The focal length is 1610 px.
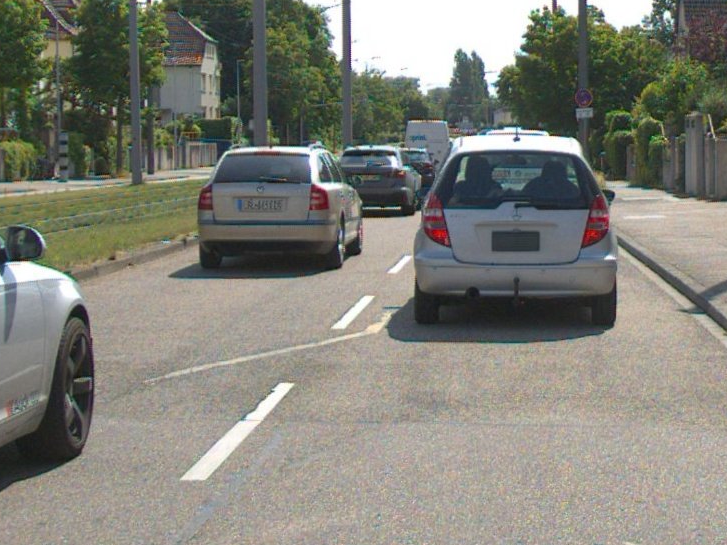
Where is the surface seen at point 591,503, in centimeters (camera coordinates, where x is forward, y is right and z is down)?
(706, 99, 96)

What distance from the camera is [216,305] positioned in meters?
15.4

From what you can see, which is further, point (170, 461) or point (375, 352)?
point (375, 352)

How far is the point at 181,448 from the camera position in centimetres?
833

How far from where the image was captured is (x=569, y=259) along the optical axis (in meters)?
13.1

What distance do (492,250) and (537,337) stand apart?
78 centimetres

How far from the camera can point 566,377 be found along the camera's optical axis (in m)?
10.7

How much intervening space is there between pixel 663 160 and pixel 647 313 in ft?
123

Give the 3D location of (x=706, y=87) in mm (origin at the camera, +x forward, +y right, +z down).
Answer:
(51735, 11173, -5741)

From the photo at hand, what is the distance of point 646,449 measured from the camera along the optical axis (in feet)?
26.8

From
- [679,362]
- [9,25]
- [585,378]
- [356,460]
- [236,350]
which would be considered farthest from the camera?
[9,25]

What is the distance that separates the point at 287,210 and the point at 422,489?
39.1 feet

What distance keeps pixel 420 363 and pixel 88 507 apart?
4.57 meters

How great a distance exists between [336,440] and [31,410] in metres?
1.69

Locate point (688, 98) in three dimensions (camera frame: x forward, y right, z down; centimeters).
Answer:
(5213, 1063, -543)

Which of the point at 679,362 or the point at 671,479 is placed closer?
the point at 671,479

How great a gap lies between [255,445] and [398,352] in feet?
12.0

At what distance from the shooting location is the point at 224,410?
9416 millimetres

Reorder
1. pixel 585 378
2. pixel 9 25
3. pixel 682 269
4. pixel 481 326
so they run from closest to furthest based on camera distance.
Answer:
1. pixel 585 378
2. pixel 481 326
3. pixel 682 269
4. pixel 9 25

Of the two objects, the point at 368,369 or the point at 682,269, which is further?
the point at 682,269

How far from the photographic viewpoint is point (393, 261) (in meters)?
21.0

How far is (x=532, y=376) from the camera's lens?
35.6 feet

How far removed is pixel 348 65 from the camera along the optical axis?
59.7m
